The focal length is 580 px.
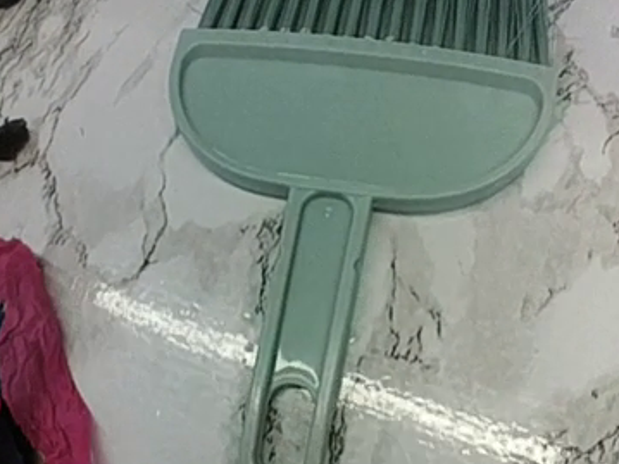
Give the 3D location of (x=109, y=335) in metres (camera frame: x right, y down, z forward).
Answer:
(-0.058, 0.029, 0.158)

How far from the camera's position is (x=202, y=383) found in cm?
15.0

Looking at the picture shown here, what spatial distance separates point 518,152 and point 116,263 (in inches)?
4.78

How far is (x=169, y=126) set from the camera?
181 mm

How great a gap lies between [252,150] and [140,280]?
0.050 m

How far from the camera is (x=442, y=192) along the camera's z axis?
0.511 ft

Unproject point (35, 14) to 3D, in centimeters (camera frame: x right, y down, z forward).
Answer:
(-11.4, -9.0, 21.3)

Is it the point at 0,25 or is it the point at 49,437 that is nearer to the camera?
the point at 49,437

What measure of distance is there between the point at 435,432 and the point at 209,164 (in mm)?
99

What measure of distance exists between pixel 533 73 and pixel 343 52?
0.059m

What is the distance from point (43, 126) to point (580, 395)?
0.190 metres

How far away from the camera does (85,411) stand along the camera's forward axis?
0.149m

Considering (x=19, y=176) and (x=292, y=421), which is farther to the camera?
(x=19, y=176)

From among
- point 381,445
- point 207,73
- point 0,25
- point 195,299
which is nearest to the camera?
point 381,445

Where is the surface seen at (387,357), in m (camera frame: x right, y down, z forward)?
(0.020, 0.032, 0.146)

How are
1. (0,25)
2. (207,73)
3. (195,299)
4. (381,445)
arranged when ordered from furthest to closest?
(0,25), (207,73), (195,299), (381,445)

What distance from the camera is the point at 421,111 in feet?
0.557

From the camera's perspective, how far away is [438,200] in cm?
15.6

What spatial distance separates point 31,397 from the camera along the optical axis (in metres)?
0.143

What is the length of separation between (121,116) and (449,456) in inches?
5.70

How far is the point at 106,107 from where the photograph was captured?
0.188m

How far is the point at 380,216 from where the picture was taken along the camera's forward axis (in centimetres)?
16.1

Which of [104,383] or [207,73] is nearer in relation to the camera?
[104,383]
